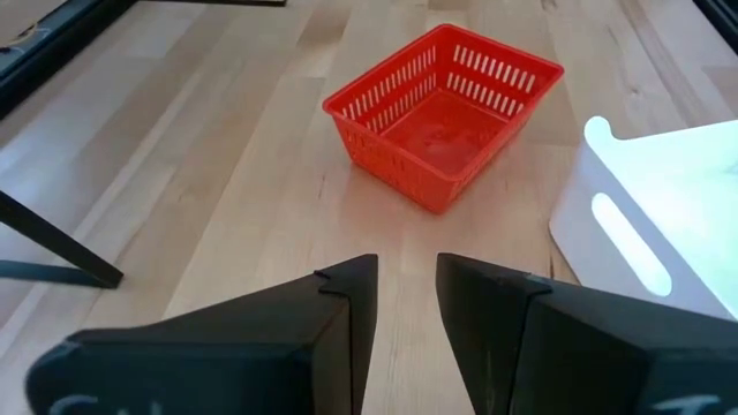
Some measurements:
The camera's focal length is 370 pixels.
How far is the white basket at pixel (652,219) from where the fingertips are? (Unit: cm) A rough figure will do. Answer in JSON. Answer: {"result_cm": 14}
